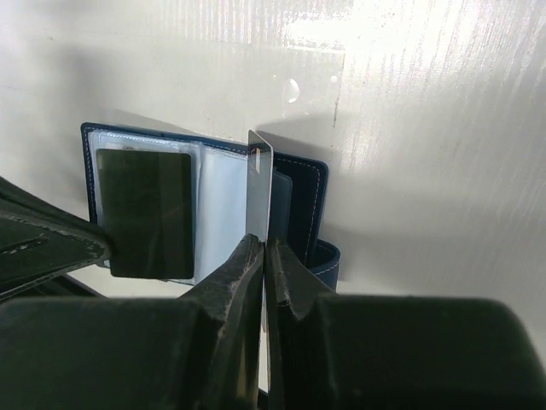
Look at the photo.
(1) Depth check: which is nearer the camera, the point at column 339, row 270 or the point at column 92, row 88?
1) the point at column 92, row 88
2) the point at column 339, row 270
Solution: 2) the point at column 339, row 270
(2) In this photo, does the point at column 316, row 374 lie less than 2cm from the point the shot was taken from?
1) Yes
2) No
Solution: 2) No
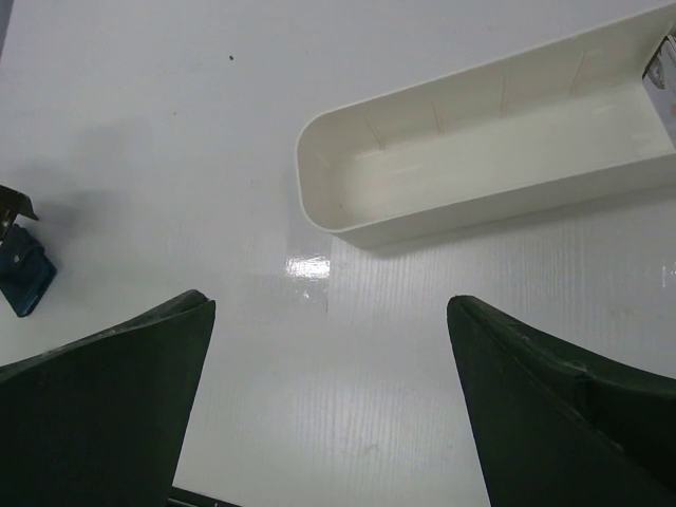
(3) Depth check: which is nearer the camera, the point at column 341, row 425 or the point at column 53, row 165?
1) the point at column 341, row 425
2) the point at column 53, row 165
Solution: 1) the point at column 341, row 425
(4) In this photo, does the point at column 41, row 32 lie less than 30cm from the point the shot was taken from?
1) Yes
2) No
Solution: 2) No
